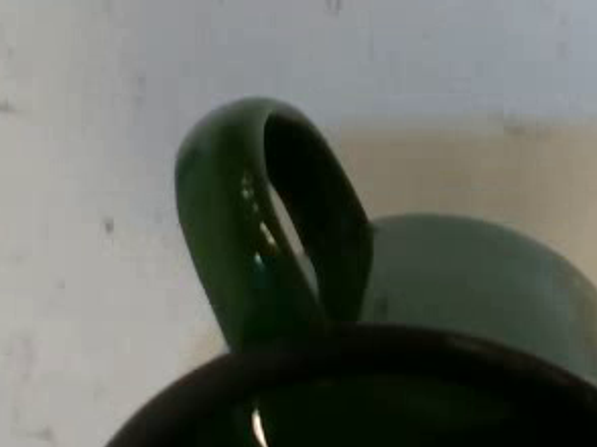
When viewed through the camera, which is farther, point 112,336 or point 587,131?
point 112,336

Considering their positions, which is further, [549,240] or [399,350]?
[549,240]

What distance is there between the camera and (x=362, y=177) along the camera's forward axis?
11.22 inches

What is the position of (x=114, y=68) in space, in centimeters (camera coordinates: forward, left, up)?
(29.4, 4.2, 3.6)

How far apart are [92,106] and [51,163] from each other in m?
0.017

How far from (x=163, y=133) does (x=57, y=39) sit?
0.032 m

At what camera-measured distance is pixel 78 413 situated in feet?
1.013

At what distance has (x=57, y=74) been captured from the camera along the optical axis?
297mm

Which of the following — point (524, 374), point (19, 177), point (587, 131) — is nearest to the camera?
point (524, 374)

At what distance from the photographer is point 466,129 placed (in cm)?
27.8

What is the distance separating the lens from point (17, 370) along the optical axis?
0.310 meters

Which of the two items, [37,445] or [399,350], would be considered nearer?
[399,350]

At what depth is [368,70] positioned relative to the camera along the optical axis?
0.281 meters

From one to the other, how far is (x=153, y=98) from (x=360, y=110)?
4.8 cm

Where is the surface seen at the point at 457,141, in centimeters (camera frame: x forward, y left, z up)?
(27.9, -3.6, 1.9)

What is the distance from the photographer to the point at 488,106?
27.7 centimetres

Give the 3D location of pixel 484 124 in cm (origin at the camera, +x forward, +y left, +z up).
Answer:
(27.7, -4.2, 2.3)

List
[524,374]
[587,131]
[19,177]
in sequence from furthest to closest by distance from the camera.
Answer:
[19,177] > [587,131] > [524,374]

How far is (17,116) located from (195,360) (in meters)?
0.071

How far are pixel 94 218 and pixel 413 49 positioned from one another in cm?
8.6

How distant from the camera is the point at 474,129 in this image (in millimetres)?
278

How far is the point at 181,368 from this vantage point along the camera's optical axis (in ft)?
0.992

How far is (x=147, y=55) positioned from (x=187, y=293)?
0.056m
